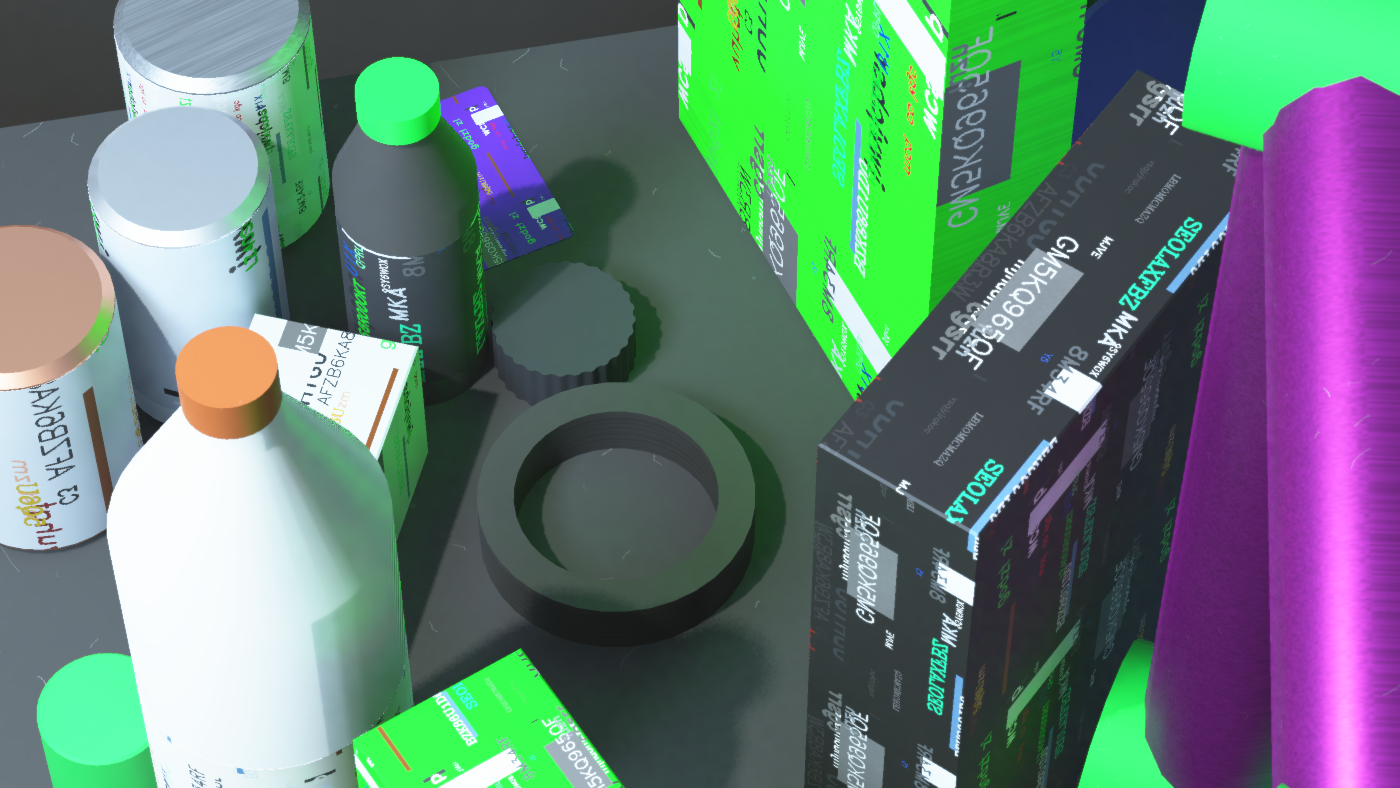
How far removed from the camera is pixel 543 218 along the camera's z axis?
1664mm

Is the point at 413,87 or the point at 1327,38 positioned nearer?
the point at 1327,38

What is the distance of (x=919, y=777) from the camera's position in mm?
1360

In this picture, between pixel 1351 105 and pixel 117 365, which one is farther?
pixel 117 365

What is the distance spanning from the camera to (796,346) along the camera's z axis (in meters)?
1.63

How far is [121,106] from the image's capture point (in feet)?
7.05

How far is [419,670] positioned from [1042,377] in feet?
1.18

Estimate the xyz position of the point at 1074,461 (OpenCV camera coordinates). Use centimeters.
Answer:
(11.4, 2.1, 128.1)

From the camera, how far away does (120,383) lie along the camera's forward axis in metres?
1.53

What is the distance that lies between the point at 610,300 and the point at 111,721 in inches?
11.38

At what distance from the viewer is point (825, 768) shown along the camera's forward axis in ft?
4.58

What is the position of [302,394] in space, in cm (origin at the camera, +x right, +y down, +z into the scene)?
(-14.4, 0.0, 153.0)

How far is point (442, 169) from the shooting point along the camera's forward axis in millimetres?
1518

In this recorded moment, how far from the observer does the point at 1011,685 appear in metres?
1.35

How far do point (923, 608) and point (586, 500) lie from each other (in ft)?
1.06

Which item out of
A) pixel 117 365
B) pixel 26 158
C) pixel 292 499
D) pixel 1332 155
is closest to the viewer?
pixel 1332 155

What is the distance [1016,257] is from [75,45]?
3.013 ft
